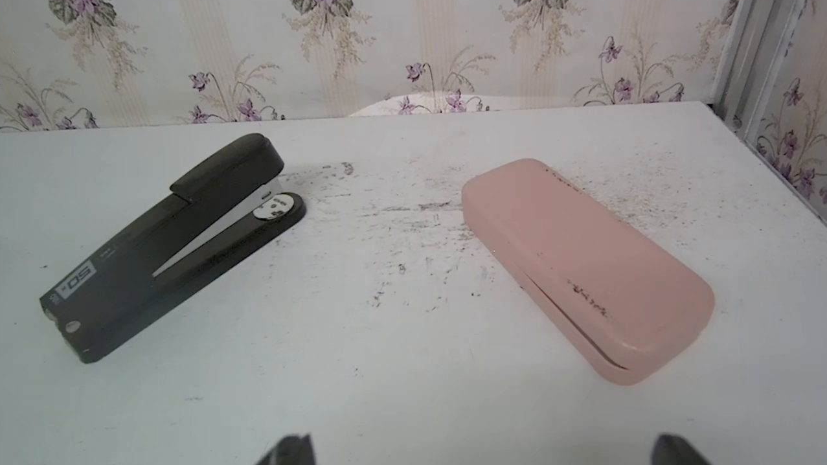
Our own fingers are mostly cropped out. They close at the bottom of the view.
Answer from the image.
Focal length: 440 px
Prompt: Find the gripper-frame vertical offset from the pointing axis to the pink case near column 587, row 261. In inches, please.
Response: Down by 1.8 inches.

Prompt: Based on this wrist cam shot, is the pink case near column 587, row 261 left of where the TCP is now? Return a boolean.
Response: False

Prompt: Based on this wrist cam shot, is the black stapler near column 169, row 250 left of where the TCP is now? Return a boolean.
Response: True

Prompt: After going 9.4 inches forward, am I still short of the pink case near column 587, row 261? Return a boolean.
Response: False

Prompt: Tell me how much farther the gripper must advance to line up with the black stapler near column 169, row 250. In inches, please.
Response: 6.2 inches.

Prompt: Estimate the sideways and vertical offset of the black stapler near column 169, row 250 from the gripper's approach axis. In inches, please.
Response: Left by 7.2 inches, then down by 1.8 inches.

